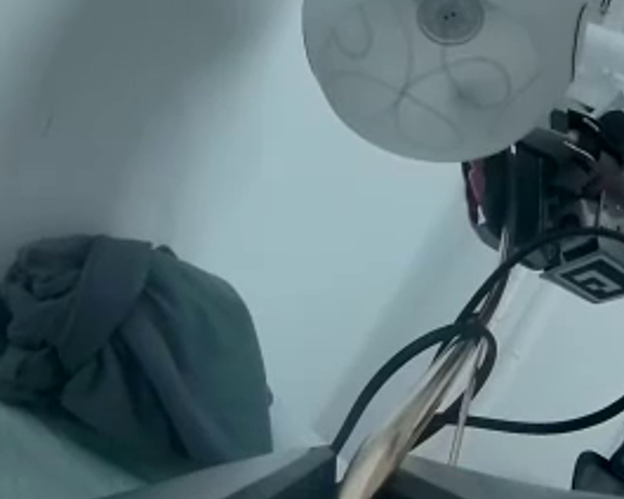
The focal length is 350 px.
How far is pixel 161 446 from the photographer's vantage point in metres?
0.213

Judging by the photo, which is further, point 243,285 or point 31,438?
point 243,285

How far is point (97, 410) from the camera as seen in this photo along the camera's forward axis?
0.640 feet

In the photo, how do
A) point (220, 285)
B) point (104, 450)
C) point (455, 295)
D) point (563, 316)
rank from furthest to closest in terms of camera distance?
1. point (455, 295)
2. point (563, 316)
3. point (220, 285)
4. point (104, 450)

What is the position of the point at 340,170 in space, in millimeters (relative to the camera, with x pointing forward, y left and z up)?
(645, -52, 146)

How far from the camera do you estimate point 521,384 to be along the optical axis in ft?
3.277

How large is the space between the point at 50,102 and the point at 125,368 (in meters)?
0.222

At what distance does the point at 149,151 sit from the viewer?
342mm

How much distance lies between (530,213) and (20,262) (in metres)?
0.370

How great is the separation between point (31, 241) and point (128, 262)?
130mm

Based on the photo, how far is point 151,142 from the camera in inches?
13.37

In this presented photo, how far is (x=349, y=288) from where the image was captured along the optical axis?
38.45 inches

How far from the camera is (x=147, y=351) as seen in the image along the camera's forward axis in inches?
8.89

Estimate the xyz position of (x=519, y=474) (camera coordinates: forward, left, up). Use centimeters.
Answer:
(97.6, -69.8, -76.8)

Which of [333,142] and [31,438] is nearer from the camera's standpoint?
[31,438]

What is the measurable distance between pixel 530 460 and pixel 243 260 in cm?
117.7

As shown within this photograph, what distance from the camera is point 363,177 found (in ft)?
2.402
